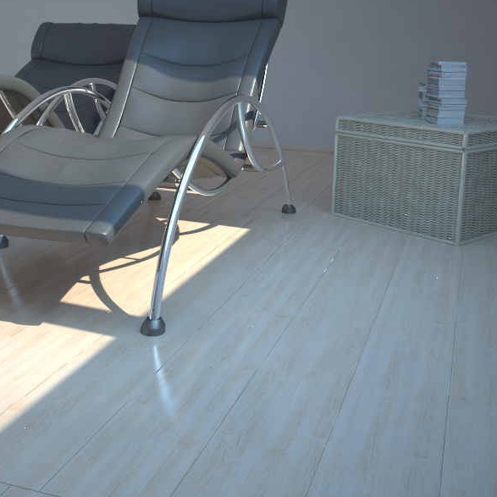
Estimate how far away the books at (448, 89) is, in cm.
356.4
